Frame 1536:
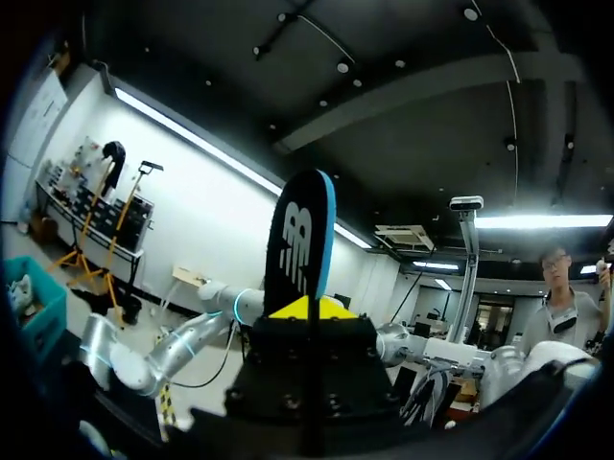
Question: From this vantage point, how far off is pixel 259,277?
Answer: Roughly 3.34 m

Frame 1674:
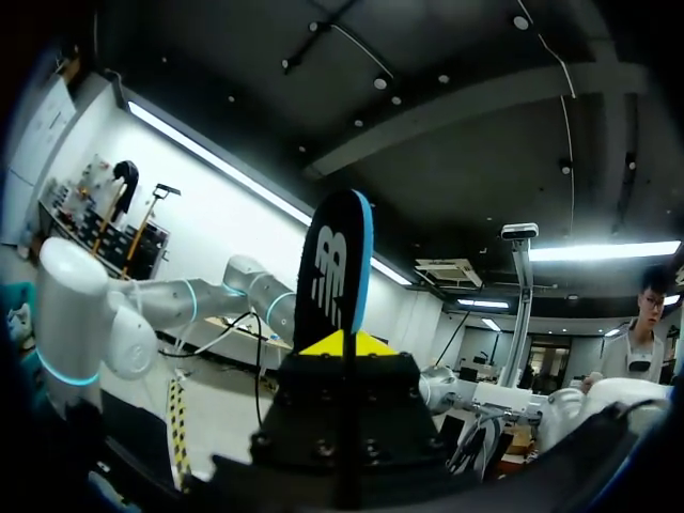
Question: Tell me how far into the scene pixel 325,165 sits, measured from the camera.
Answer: Roughly 2.89 m

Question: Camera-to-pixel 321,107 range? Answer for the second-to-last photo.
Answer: Roughly 2.21 m

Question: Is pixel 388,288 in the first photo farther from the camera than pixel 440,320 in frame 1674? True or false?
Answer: False

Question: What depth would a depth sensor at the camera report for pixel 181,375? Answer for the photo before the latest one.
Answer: Roughly 1.20 m

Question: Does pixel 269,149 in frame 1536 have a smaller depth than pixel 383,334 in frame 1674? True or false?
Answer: True

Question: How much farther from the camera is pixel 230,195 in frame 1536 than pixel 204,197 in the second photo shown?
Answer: 0.47 m

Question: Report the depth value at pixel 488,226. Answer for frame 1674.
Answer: Roughly 3.15 m

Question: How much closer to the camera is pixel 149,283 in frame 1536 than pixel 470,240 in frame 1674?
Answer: 1.46 m

